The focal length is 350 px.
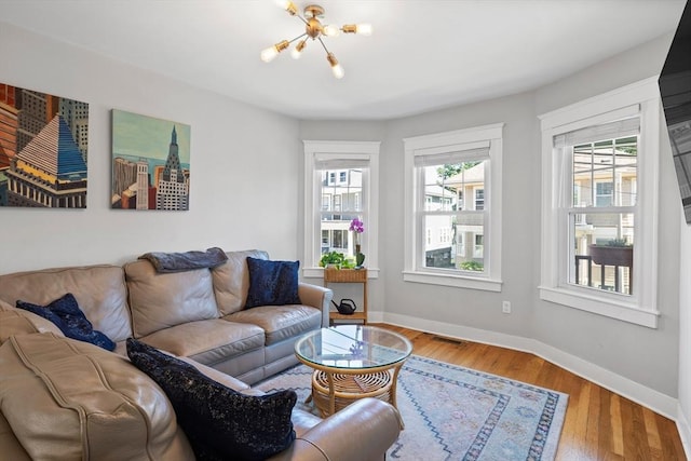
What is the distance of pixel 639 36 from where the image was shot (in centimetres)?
241

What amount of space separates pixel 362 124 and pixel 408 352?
3.00 metres

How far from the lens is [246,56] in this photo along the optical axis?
2.75 metres

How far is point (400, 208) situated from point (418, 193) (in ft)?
0.93

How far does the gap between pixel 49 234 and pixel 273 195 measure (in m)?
2.13

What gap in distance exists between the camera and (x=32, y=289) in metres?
2.17

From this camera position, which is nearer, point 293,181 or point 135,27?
point 135,27

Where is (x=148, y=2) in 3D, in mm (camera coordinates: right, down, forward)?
(-1148, -1328, 2068)

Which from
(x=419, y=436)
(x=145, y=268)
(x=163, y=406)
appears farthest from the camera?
(x=145, y=268)

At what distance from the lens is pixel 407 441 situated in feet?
6.79

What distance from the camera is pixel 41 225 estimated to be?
2.46 m

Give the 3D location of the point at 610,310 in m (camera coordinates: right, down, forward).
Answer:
(2.04, 0.62, 2.74)

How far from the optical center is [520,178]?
3.52 meters

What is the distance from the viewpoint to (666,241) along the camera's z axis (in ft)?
7.91

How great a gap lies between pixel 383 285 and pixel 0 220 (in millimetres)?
3545

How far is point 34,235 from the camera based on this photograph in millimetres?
2432

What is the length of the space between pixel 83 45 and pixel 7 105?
677 mm

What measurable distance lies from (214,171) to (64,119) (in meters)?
1.25

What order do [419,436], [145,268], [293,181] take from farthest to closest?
[293,181] → [145,268] → [419,436]

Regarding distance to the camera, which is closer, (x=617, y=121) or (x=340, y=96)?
(x=617, y=121)

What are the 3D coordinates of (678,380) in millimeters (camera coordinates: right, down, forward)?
(2179, 982, 2322)

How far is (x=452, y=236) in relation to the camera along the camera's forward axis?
406 centimetres

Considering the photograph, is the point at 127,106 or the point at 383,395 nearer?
the point at 383,395
